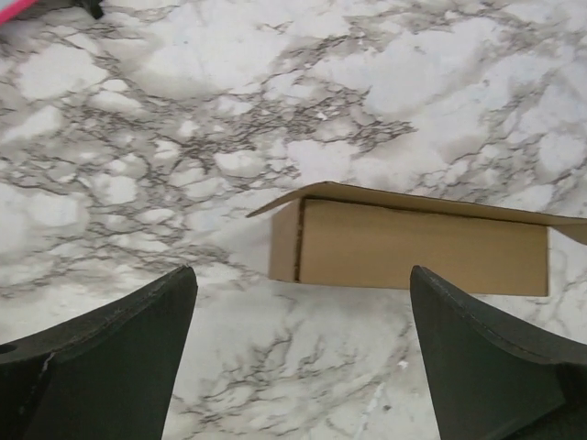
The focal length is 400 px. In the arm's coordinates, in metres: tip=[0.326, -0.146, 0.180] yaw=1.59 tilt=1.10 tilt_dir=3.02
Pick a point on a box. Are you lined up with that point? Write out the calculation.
Box: pixel (353, 233)
Where the gripper would land if it went straight down: (250, 291)
Gap right in the image ≈ 0.048 m
Gap up in the image ≈ 0.031 m
Image right, in the arm's axes = (cos(yaw), sin(yaw)) = (cos(1.59), sin(1.59)) = (-0.019, 1.000)
Image up, in the arm's axes = (-sin(yaw), cos(yaw)) = (-1.000, -0.019)
Move = gap right · image right + gap up · image up = 0.048 · (-0.019, 1.000) + 0.031 · (-1.000, -0.019) = (-0.032, 0.047) m
Goal = tip + move = (0.326, -0.146) + (-0.032, 0.047) = (0.294, -0.099) m
Length of the move = √((-0.032)² + 0.047²) = 0.057 m
Lined up (within 0.02 m)? 0.057 ≥ 0.02, so no
